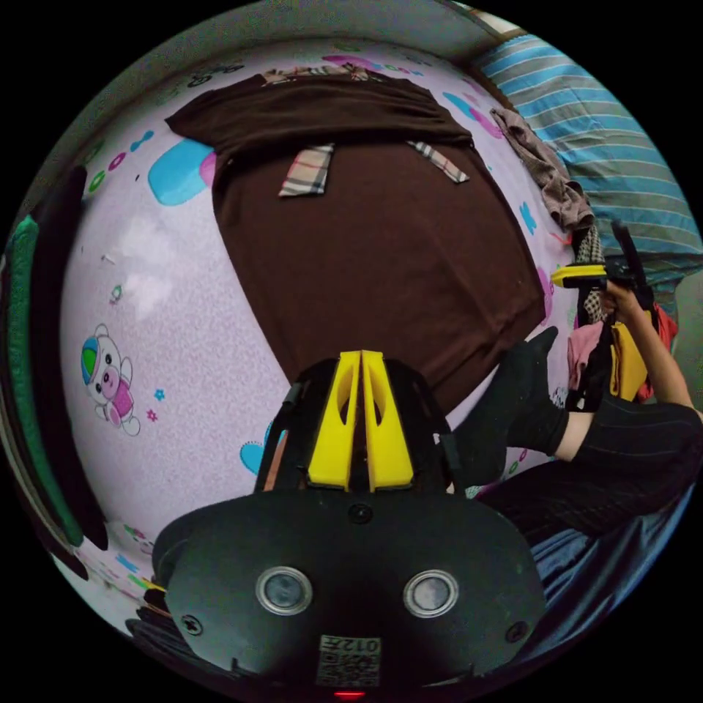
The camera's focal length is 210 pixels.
Input: Can you measure the surface at (425, 225) to the surface at (318, 476)? [mm]
Output: Approximately 300 mm.
Input: The surface at (434, 296) vs the surface at (318, 476), which is nearer the lens?
Output: The surface at (318, 476).
Input: depth check: the surface at (302, 302) vs the surface at (468, 420), which is farther
Output: The surface at (468, 420).
Input: Which one is farther, camera-wise: the surface at (208, 226) or the surface at (425, 225)?
Output: The surface at (425, 225).
